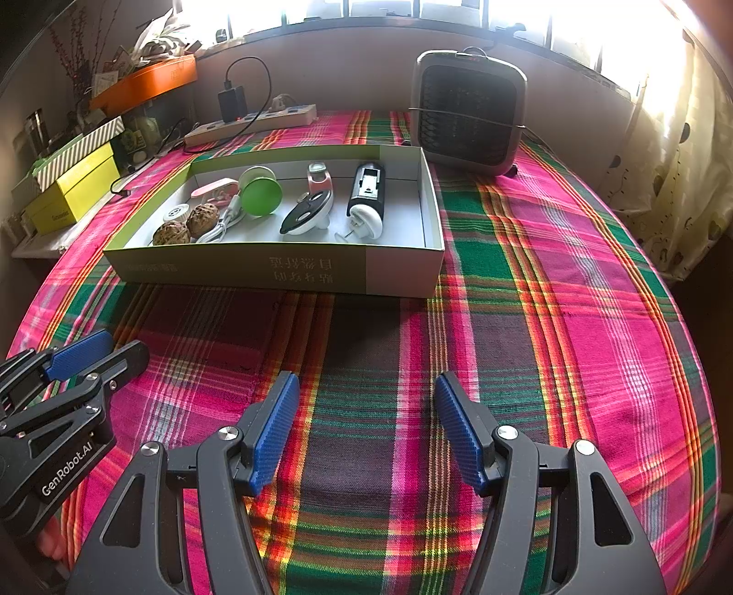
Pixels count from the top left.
[request] The spot at pixel 295,537 or the spot at pixel 434,334, which one's closer?
[reply] The spot at pixel 295,537.
[request] Find the distance between the spot at pixel 286,106 and the camera. (Unit: cm)
[reply] 42.8 cm.
[request] i need the depth for the spot at pixel 336,277
(Unit: cm)
[reply] 14.7 cm.
[request] How far does the camera sit from the spot at pixel 344,506? (Unit: cm)
[reply] 9.1 cm.
